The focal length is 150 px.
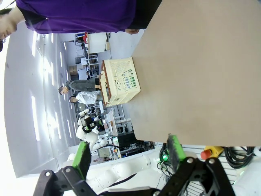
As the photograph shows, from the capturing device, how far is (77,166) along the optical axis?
0.105 meters

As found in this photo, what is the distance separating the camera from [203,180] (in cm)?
9.1
